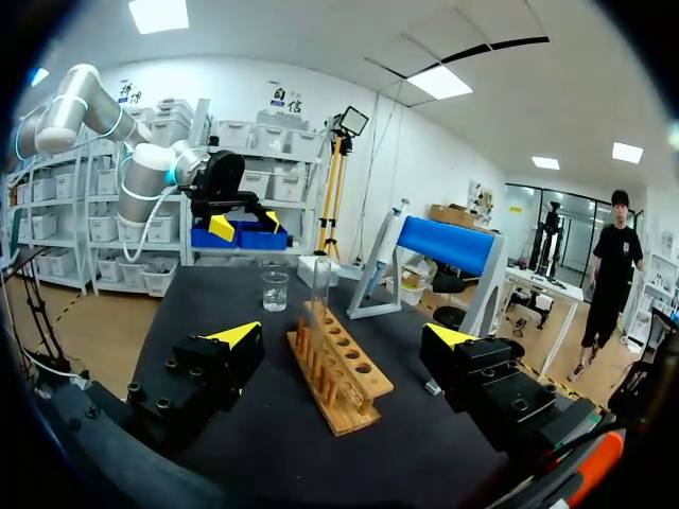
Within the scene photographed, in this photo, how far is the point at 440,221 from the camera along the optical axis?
3227 millimetres

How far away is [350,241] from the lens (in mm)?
2883

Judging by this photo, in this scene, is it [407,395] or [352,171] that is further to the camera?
[352,171]

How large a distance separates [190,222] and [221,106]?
1314 millimetres

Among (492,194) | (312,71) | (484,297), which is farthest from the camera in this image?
(492,194)

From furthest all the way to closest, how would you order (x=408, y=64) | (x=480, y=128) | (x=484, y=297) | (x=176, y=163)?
(x=480, y=128), (x=408, y=64), (x=176, y=163), (x=484, y=297)

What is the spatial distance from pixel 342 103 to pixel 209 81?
164.1cm

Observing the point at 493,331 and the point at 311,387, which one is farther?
the point at 493,331

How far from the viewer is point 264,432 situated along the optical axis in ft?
0.654

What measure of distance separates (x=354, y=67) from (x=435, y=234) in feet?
8.432

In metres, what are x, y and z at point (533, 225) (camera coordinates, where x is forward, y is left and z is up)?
(4.079, -4.708, 0.557)

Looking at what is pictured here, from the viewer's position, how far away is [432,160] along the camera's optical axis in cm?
326.2

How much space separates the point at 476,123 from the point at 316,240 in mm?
3070

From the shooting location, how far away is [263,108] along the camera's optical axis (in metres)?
1.989

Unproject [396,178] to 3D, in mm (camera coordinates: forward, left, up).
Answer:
(3007, -737, 977)

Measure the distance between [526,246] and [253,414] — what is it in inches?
242.63

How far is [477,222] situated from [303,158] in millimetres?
4034

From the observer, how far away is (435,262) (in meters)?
3.303

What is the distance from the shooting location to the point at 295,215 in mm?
2471

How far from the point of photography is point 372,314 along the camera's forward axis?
0.563 m

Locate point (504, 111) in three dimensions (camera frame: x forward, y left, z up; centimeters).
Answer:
(199.7, -214.8, 182.1)

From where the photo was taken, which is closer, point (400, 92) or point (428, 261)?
point (400, 92)

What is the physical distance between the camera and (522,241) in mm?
4345
